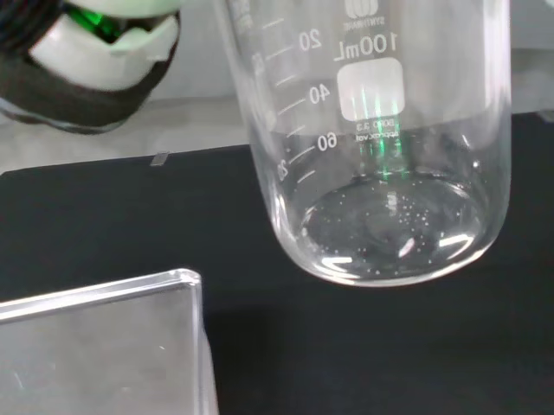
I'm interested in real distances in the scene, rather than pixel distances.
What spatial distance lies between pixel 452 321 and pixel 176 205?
33.8cm

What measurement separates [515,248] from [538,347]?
117 mm

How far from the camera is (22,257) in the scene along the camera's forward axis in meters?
0.555

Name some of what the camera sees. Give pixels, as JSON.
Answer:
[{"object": "beaker", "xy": [372, 139]}, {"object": "balance pan", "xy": [105, 347]}]

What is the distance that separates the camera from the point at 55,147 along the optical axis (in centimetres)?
84.4

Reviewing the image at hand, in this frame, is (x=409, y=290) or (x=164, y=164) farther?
(x=164, y=164)

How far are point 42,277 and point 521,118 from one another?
601 millimetres

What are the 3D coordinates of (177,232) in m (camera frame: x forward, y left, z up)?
(0.557, 0.108, -0.025)

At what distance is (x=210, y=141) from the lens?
0.855m

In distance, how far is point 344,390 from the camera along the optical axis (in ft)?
1.160

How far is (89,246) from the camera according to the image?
55.6cm

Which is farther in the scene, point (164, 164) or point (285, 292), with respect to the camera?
point (164, 164)

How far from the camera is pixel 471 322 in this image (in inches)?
15.49

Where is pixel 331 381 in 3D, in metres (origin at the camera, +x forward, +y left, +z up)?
(0.362, -0.035, -0.118)

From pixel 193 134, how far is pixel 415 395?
2.006ft

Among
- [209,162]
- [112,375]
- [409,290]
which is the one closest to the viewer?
[112,375]

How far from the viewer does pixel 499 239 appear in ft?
1.558

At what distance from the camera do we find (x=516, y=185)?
1.804 feet
